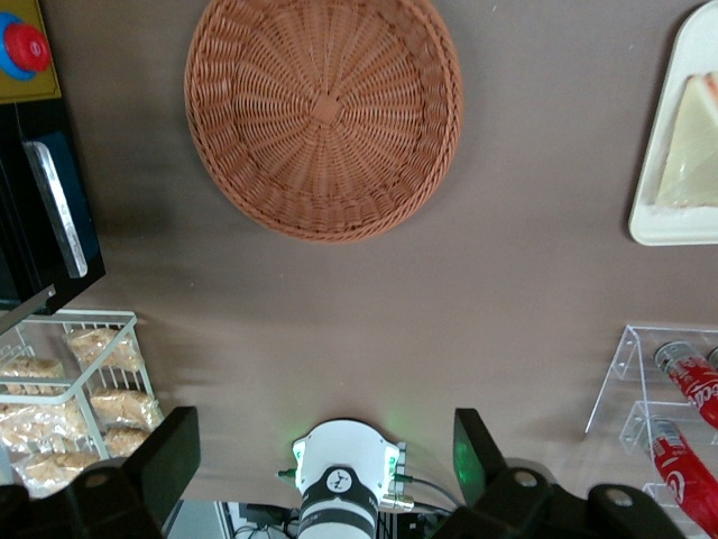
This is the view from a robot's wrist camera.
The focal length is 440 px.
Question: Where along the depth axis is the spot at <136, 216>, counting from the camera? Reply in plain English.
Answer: The z-distance from the camera to the spot at <136, 216> is 58.8 cm.

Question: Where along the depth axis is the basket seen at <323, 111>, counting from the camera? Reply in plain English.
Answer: The z-distance from the camera to the basket seen at <323, 111> is 49.4 cm.

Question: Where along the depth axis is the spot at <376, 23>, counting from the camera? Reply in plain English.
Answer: The z-distance from the camera to the spot at <376, 23> is 44.9 cm.

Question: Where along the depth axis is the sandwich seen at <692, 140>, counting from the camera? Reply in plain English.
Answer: The z-distance from the camera to the sandwich seen at <692, 140> is 48.2 cm.

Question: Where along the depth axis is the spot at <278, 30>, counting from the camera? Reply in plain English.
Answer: The z-distance from the camera to the spot at <278, 30> is 45.9 cm.

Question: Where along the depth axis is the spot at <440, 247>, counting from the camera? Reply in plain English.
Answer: The z-distance from the camera to the spot at <440, 247> is 58.1 cm.

